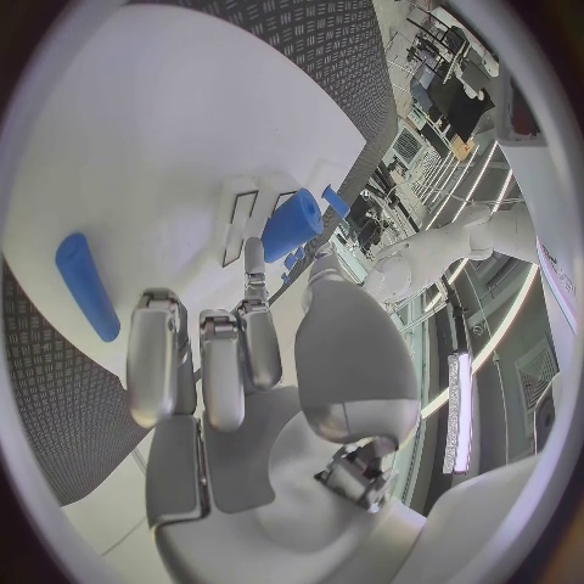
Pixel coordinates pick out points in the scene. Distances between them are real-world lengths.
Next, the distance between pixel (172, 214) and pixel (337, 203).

Estimated: 20.4 cm.

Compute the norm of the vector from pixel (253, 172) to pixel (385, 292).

My estimate is 33.1 cm.

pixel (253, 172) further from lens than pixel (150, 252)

yes

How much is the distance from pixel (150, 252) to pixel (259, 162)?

They're about 8.3 cm apart.

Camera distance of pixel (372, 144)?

About 27.8 cm from the camera.

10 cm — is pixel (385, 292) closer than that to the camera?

no

